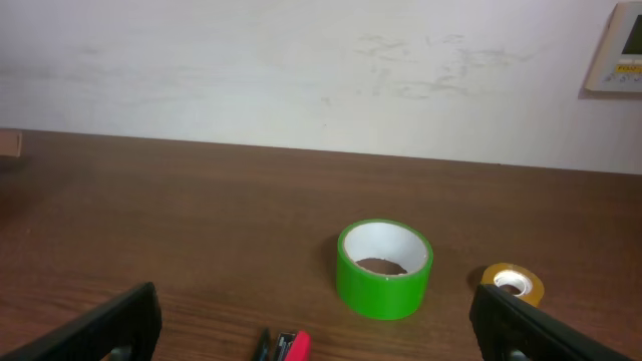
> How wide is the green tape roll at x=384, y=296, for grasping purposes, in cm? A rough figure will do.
8 centimeters
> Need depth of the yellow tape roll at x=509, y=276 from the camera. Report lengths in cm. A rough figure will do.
32 centimeters
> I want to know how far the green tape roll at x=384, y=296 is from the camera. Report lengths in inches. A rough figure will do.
11 inches
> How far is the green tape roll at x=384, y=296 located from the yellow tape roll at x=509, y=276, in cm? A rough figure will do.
14 centimeters
